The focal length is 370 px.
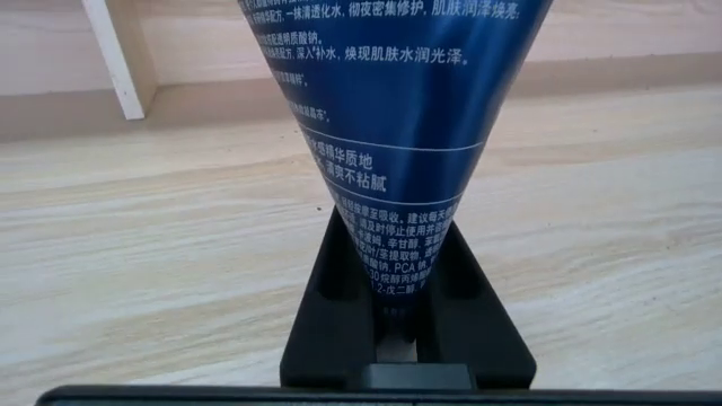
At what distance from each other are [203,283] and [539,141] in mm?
326

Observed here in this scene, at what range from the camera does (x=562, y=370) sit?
180 mm

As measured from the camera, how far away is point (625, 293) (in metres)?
0.22

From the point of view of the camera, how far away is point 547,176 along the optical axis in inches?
12.42

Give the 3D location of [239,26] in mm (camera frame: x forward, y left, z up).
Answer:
(421, 134, 207)

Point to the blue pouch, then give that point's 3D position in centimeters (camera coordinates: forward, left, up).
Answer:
(389,158), at (6.1, -0.5, 0.8)

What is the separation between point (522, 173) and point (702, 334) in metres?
0.16

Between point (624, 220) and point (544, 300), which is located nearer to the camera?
point (544, 300)

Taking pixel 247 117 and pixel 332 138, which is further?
pixel 247 117

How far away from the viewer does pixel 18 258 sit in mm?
226

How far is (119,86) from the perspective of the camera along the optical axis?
1.180 feet

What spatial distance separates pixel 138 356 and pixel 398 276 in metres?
0.16

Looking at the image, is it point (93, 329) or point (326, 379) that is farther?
point (93, 329)

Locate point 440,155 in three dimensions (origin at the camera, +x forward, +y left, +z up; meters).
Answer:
(0.061, -0.014, 0.008)

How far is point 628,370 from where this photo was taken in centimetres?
18.1

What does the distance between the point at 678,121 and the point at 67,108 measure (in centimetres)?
67.1

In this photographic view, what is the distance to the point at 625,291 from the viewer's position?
21.9cm

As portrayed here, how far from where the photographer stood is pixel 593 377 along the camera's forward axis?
0.584ft
